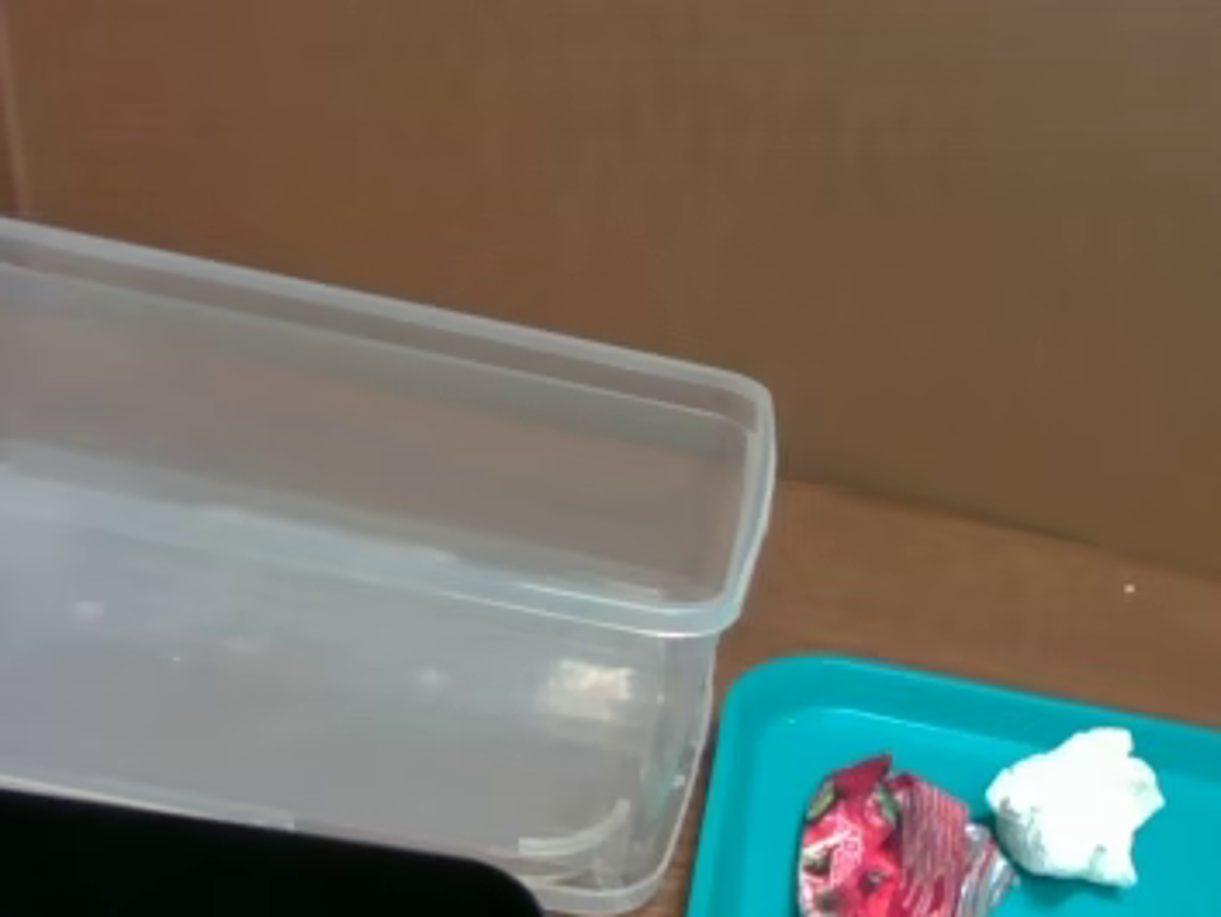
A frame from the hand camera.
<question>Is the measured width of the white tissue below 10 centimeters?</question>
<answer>yes</answer>
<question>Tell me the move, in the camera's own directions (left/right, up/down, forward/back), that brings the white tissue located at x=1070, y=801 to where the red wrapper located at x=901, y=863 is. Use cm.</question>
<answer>5.8 left, then 1.4 down, then 2.7 back</answer>
